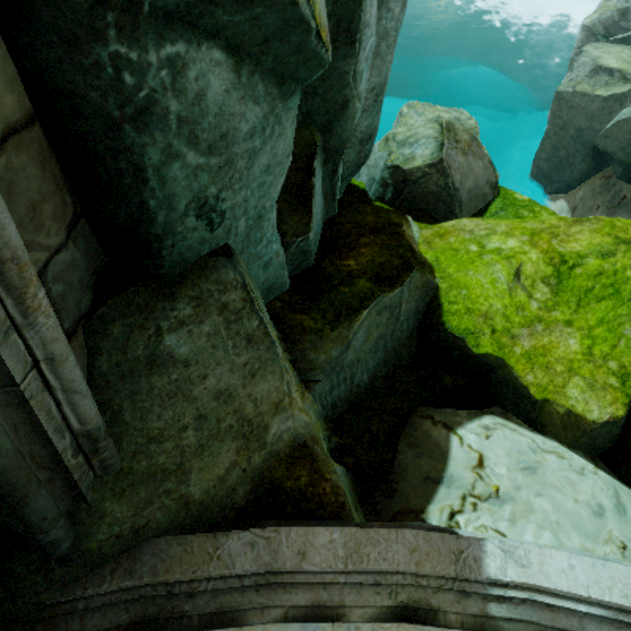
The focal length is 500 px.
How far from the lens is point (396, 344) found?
4922 millimetres

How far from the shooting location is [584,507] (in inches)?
157

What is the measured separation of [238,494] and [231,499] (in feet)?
0.18

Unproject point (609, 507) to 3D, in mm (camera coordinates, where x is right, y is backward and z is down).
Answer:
(2416, -4036, 1554)

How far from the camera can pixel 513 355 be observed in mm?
4776

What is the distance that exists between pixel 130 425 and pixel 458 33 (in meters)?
64.3

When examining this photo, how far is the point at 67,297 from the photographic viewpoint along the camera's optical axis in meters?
2.45

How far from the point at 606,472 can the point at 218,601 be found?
359 cm

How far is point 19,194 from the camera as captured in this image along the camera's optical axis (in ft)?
6.62

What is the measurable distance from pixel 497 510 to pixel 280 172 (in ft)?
9.70

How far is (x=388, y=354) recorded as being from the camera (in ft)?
16.0

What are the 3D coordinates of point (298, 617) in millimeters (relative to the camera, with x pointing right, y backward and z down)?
(-69, -2966, 1643)

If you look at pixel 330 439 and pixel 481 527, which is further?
pixel 330 439

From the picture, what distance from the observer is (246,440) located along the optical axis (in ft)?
10.9

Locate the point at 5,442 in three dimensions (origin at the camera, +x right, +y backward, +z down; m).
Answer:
(-1.19, -2.17, 0.48)

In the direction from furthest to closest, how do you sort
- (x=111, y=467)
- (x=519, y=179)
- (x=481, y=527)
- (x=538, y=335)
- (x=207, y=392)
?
(x=519, y=179)
(x=538, y=335)
(x=481, y=527)
(x=207, y=392)
(x=111, y=467)

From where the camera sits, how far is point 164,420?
2986 millimetres

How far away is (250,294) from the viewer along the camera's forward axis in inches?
122

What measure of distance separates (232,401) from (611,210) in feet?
45.1

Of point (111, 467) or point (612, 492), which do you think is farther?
point (612, 492)

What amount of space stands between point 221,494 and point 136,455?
0.63 meters

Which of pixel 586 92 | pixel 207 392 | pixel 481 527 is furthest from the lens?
pixel 586 92

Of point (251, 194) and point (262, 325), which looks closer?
point (251, 194)
